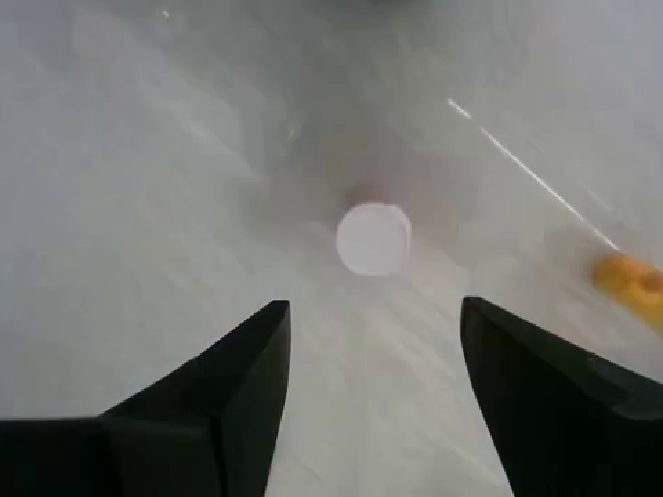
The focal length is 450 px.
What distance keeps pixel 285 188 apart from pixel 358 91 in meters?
0.056

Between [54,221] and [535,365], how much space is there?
239mm

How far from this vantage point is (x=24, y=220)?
9.18 inches

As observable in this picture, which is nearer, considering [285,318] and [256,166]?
[285,318]

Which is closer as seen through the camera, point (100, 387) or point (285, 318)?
point (285, 318)

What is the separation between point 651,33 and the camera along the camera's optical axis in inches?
7.33

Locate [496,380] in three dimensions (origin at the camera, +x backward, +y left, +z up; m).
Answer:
(-0.087, -0.032, -0.026)

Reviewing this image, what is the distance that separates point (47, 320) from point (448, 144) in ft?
0.756

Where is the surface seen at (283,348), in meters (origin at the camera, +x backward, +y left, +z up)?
(-0.095, 0.010, -0.021)

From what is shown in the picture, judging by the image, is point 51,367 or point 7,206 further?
point 51,367

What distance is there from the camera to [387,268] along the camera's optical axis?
0.159 m

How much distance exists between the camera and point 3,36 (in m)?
0.211

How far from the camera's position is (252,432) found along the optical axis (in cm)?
7.4

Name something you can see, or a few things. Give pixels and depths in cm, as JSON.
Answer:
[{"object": "pinkish bottle", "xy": [373, 238], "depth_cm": 15.6}]

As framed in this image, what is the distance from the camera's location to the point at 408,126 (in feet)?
0.674

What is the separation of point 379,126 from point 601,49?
0.331 feet

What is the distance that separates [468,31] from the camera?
193 millimetres

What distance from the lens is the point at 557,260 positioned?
0.215m
